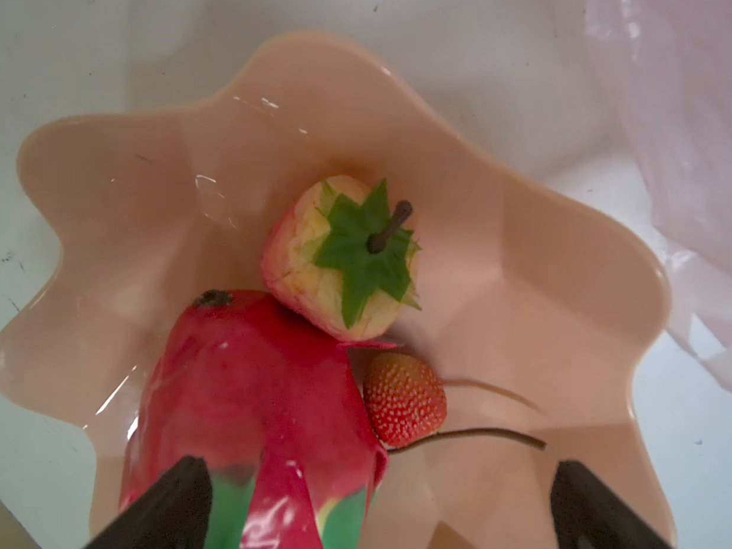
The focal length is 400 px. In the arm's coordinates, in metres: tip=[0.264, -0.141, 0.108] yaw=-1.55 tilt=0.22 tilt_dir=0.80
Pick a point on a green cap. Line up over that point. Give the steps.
Green cap: pixel (344, 255)
Where the gripper would land: (412, 310)
Offset right in the image ≈ -0.017 m
Offset up in the image ≈ 0.041 m
Image right, in the arm's axes = (cos(yaw), sin(yaw)) = (cos(-1.55), sin(-1.55)) = (0.021, -1.000)
Image up, in the arm's axes = (-sin(yaw), cos(yaw)) = (1.000, 0.021)
Move = offset right · image right + offset up · image up = -0.017 · (0.021, -1.000) + 0.041 · (1.000, 0.021) = (0.041, 0.018) m
New position = tip + move = (0.264, -0.141) + (0.041, 0.018) = (0.305, -0.123) m
Distance to move = √(0.041² + 0.018²) = 0.045 m
Already lined up (within 0.02 m)? 0.045 ≥ 0.02, so no
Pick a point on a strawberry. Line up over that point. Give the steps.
Strawberry: pixel (403, 399)
Where the gripper would land: (412, 310)
Offset right in the image ≈ -0.002 m
Offset up in the image ≈ -0.026 m
Image right, in the arm's axes = (cos(yaw), sin(yaw)) = (cos(-1.55), sin(-1.55)) = (0.021, -1.000)
Image up, in the arm's axes = (-sin(yaw), cos(yaw)) = (1.000, 0.021)
Move = offset right · image right + offset up · image up = -0.002 · (0.021, -1.000) + (-0.026) · (1.000, 0.021) = (-0.026, 0.001) m
New position = tip + move = (0.264, -0.141) + (-0.026, 0.001) = (0.238, -0.140) m
Distance to move = √((-0.026)² + 0.001²) = 0.026 m
Already lined up (within 0.02 m)? 0.026 ≥ 0.02, so no
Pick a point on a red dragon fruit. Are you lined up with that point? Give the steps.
Red dragon fruit: pixel (257, 397)
Where the gripper would land: (412, 310)
Offset right in the image ≈ -0.043 m
Offset up in the image ≈ 0.002 m
Image right, in the arm's axes = (cos(yaw), sin(yaw)) = (cos(-1.55), sin(-1.55)) = (0.021, -1.000)
Image up, in the arm's axes = (-sin(yaw), cos(yaw)) = (1.000, 0.021)
Move = offset right · image right + offset up · image up = -0.043 · (0.021, -1.000) + 0.002 · (1.000, 0.021) = (0.001, 0.043) m
New position = tip + move = (0.264, -0.141) + (0.001, 0.043) = (0.265, -0.098) m
Distance to move = √(0.001² + 0.043²) = 0.043 m
Lined up (within 0.02 m)? 0.043 ≥ 0.02, so no
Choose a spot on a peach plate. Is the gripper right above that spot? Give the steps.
Peach plate: pixel (521, 286)
Where the gripper would land: (412, 310)
Offset right in the image ≈ 0.040 m
Offset up in the image ≈ 0.023 m
Image right, in the arm's axes = (cos(yaw), sin(yaw)) = (cos(-1.55), sin(-1.55)) = (0.021, -1.000)
Image up, in the arm's axes = (-sin(yaw), cos(yaw)) = (1.000, 0.021)
Move = offset right · image right + offset up · image up = 0.040 · (0.021, -1.000) + 0.023 · (1.000, 0.021) = (0.024, -0.040) m
New position = tip + move = (0.264, -0.141) + (0.024, -0.040) = (0.288, -0.181) m
Distance to move = √(0.024² + (-0.040)²) = 0.047 m
Lined up (within 0.02 m)? 0.047 ≥ 0.02, so no
